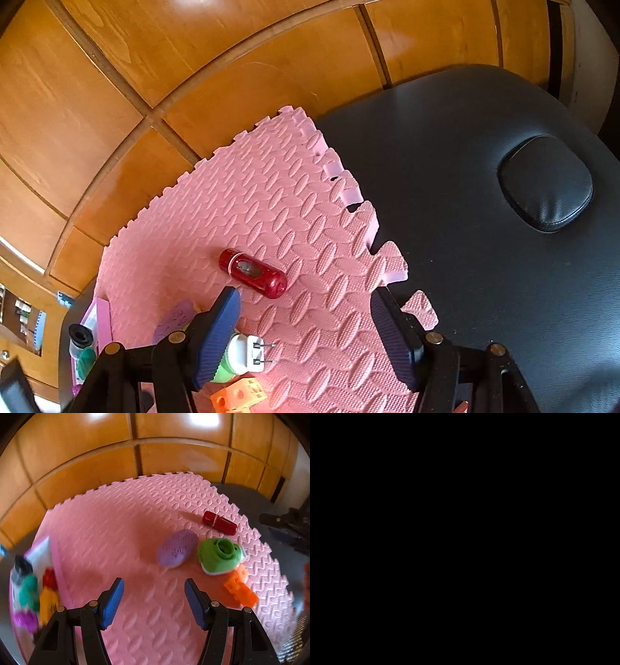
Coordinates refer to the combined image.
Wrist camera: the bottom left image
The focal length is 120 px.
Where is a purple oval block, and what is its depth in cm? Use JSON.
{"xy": [177, 548], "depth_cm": 15.3}
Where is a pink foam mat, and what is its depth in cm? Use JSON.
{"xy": [116, 521], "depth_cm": 22.5}
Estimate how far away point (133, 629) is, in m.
0.121
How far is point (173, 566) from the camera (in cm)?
14.9
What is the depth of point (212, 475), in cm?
39.5
